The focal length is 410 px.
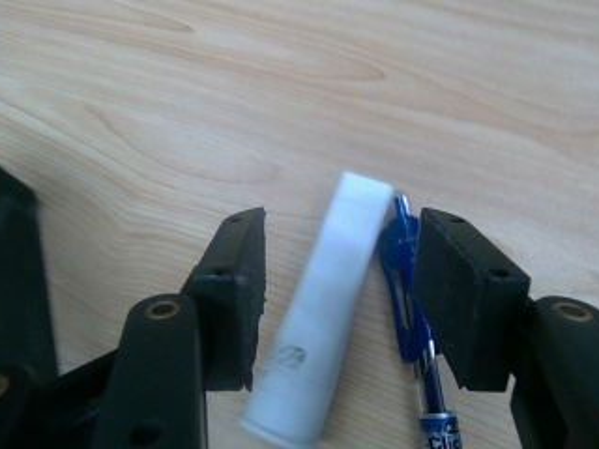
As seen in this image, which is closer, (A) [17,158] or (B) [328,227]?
(B) [328,227]

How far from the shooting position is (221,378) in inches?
3.05

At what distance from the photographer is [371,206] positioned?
138 millimetres

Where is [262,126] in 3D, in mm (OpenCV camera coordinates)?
(-16, -43, 177)

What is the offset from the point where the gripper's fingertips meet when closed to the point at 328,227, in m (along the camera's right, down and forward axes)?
(0.001, -0.005, 0.024)

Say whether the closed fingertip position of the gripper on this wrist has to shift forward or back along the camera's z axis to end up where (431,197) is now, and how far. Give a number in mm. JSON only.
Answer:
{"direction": "forward", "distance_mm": 46}

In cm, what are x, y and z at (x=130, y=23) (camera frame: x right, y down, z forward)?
(-8.6, -10.2, 20.6)

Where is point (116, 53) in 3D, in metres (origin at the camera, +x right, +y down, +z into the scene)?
(-0.090, -0.084, 0.199)

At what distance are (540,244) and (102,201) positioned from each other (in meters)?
0.173

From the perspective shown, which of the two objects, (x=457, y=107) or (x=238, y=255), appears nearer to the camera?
(x=238, y=255)

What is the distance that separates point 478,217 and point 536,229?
0.069 ft

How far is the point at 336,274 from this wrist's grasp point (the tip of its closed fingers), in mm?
20

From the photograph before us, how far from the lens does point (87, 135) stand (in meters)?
0.183

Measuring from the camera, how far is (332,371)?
0.120m

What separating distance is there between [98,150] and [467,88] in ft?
0.537

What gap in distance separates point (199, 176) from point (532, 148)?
0.447ft

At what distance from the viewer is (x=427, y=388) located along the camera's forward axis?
130 mm

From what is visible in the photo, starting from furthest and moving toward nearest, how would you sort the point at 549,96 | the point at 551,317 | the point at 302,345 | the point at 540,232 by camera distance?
1. the point at 549,96
2. the point at 540,232
3. the point at 302,345
4. the point at 551,317

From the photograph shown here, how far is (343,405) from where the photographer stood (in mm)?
135

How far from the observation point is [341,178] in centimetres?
14.3

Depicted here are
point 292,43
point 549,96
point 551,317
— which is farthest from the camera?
point 292,43

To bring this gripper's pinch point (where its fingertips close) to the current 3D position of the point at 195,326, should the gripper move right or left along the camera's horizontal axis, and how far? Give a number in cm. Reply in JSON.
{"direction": "left", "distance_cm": 2.6}

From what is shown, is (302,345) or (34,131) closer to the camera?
(302,345)

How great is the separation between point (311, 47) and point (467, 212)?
0.341 ft

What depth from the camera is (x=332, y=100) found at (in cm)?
17.9

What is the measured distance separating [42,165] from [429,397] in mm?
182

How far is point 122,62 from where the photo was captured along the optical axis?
0.197 meters
